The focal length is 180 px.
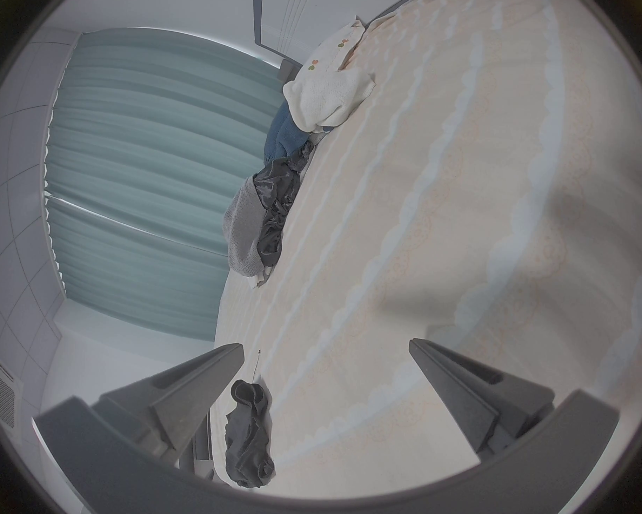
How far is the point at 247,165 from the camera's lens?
1.320 meters

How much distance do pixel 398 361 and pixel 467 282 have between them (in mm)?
64

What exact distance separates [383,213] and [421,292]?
7.7 cm

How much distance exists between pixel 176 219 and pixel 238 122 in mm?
982

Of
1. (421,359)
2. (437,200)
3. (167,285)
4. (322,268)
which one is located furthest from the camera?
(167,285)

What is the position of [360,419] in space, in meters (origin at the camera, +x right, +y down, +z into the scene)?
(0.030, 0.122, 0.108)

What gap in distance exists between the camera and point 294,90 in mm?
239

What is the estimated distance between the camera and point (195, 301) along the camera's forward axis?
1.904m

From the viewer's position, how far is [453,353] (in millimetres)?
62

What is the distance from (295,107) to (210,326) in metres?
2.748

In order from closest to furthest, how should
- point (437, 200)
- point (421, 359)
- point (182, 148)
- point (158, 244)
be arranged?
1. point (421, 359)
2. point (437, 200)
3. point (182, 148)
4. point (158, 244)

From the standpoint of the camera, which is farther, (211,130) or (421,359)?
(211,130)

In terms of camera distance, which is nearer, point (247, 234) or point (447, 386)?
point (447, 386)

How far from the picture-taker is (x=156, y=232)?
1.330 metres

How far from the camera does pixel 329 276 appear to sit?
196 mm

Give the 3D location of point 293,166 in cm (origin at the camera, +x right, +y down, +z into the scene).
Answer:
(-6.1, -19.6, 37.1)

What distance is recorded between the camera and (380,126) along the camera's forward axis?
18.4 centimetres

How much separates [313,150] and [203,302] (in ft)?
7.423

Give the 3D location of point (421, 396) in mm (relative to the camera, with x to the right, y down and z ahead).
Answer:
(58, 81, 82)

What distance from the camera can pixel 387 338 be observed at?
0.380 feet

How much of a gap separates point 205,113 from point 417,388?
170.9 cm

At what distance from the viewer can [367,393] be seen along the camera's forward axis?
11.3cm
